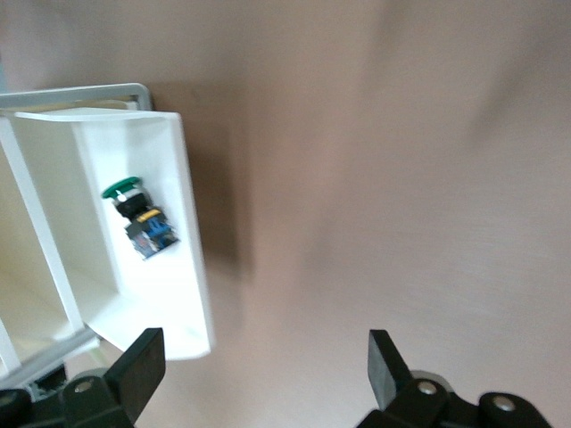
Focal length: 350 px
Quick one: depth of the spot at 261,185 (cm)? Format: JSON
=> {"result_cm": 36.5}
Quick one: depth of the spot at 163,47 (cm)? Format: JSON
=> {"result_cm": 38.0}
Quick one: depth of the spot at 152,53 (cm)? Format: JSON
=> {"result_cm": 39.4}
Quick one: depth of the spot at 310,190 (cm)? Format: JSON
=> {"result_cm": 33.1}
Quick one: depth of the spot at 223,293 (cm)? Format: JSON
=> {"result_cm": 47.2}
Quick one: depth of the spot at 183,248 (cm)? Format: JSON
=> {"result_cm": 33.4}
